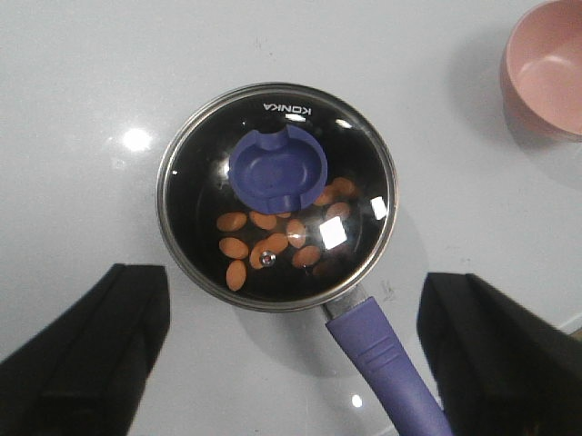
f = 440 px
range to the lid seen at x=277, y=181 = 27.3 cm
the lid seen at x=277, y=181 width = 16.8 cm
